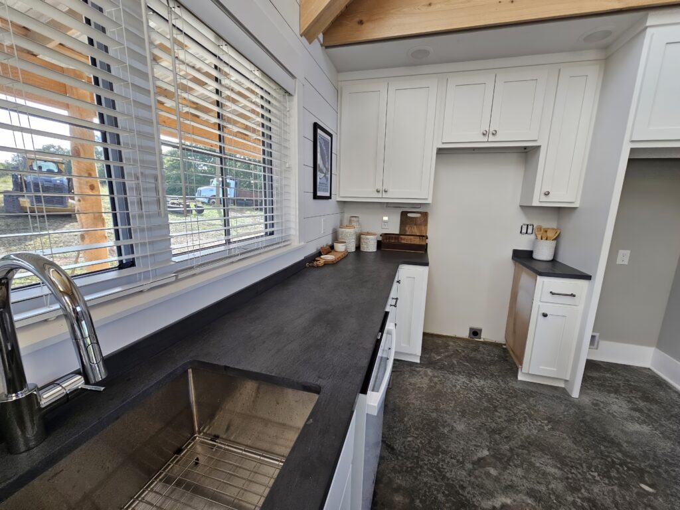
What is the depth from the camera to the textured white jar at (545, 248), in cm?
235.0
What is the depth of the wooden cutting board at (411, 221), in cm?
270.3
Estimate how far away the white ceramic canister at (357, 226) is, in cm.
262.5
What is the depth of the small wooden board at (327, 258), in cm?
203.3
